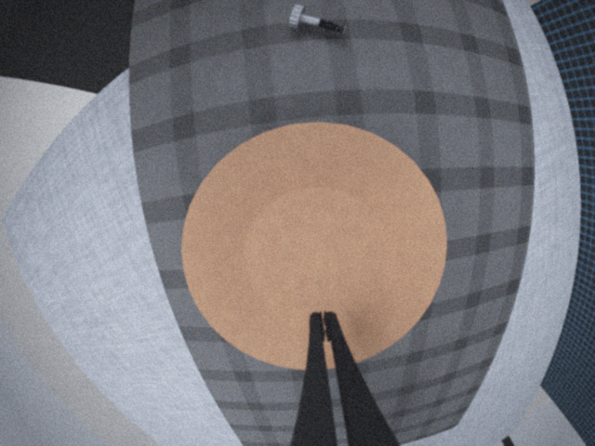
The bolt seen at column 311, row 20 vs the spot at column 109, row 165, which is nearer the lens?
the bolt seen at column 311, row 20
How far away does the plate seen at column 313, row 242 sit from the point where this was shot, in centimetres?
17.1 centimetres
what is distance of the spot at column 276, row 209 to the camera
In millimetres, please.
165 millimetres
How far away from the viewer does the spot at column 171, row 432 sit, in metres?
0.264 metres
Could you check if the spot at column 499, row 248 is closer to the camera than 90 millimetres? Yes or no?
no
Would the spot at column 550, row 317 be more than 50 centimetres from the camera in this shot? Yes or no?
no
